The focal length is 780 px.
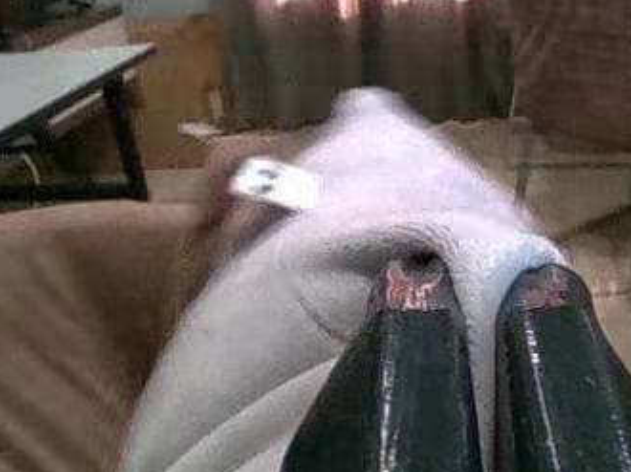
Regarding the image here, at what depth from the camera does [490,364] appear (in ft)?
0.26

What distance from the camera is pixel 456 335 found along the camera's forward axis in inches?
2.95

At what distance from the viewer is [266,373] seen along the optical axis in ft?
0.41

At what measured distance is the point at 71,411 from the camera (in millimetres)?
627

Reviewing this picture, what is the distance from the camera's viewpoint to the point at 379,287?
8.8 centimetres

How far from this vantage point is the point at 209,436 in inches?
5.02

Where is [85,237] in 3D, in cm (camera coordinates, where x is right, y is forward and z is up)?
(-19.6, 69.6, -0.1)

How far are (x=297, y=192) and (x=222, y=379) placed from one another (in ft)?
0.13

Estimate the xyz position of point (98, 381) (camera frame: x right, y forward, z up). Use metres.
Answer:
(-0.172, 0.650, -0.116)

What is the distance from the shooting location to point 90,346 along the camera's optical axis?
0.65 m

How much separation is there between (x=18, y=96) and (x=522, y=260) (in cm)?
106.0

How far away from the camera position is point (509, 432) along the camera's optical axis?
68 mm

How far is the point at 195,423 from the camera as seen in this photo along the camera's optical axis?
138mm

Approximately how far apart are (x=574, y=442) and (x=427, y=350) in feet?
0.05

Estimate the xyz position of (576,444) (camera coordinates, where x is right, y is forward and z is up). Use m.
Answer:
(0.021, 0.063, -0.017)
